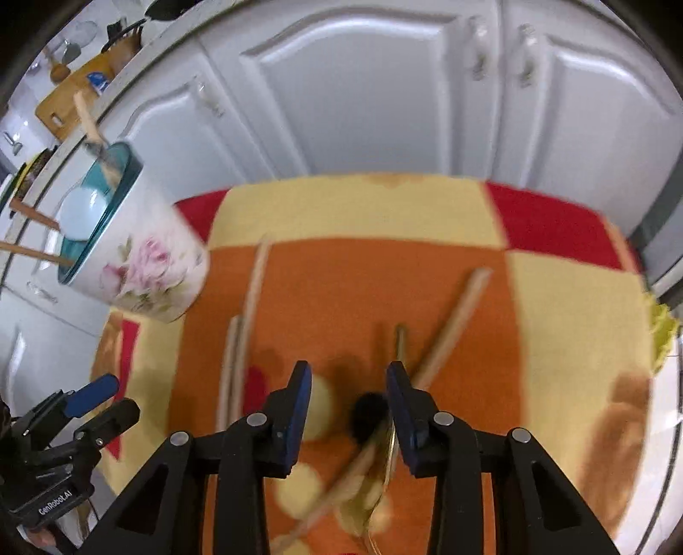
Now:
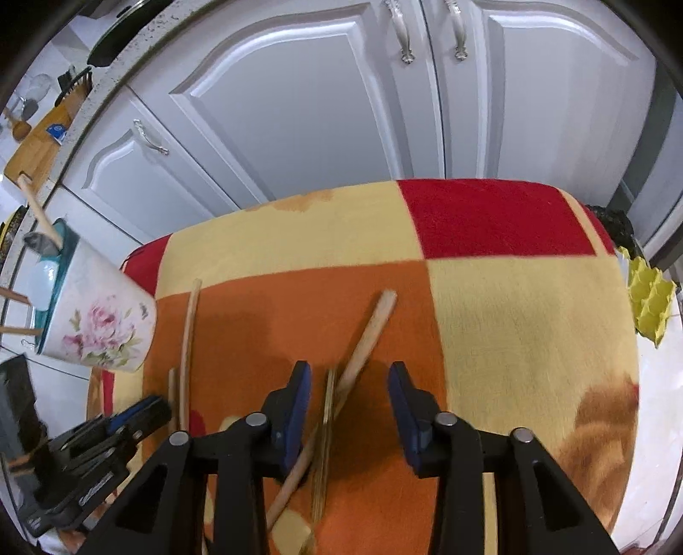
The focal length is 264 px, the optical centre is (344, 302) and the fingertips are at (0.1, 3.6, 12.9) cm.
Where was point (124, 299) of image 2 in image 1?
[181, 240]
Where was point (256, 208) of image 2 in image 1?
[340, 177]
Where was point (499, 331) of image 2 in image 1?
[568, 320]
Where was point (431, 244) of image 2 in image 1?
[517, 237]
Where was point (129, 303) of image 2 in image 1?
[186, 245]
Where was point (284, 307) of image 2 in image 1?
[370, 271]
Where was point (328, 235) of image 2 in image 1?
[419, 213]
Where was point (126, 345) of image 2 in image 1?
[174, 289]
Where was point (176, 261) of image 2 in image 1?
[235, 215]
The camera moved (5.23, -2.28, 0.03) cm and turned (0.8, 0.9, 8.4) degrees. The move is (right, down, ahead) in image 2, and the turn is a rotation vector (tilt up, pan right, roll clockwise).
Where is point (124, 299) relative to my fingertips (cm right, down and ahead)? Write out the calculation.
Match in image 1: (181, 240)
Lens distortion: too large to triangulate
Estimated depth ≈ 17.5 cm
Right of the camera ≈ -19.6 cm
Down from the camera ≈ -0.3 cm
Offset = (right, down, depth) - fingertips = (-19.6, -0.3, 17.5) - (0.1, 3.6, 12.9) = (-19.7, -3.9, 4.6) cm
Between the fingers? no
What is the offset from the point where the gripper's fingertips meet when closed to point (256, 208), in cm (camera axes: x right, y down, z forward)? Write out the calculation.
Match in image 1: (340, 177)
Lens distortion: too large to triangulate
Estimated depth ≈ 21.4 cm
Right of the camera ≈ -7.8 cm
Down from the camera ≈ -8.4 cm
Offset = (right, down, depth) - fingertips = (-7.8, -8.4, 21.4) - (0.1, 3.6, 12.9) = (-7.9, -12.0, 8.5) cm
Between the fingers? no
